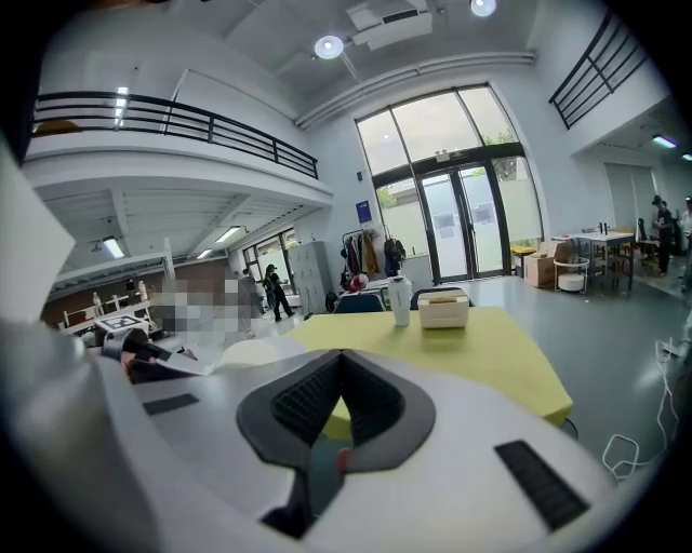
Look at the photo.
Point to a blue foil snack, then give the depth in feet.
no blue foil snack visible
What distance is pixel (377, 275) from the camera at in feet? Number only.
11.3
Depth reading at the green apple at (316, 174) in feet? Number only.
not visible
